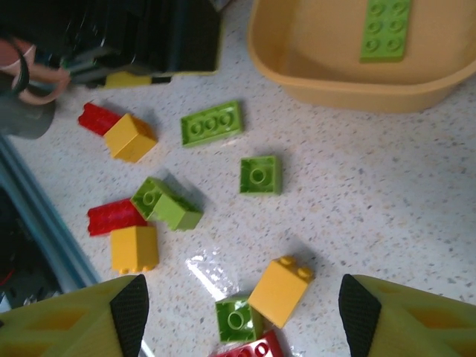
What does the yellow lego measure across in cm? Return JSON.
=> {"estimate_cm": 3.2}
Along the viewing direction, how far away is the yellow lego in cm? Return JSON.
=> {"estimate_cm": 21.1}
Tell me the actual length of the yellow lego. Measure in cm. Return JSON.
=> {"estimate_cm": 4.8}
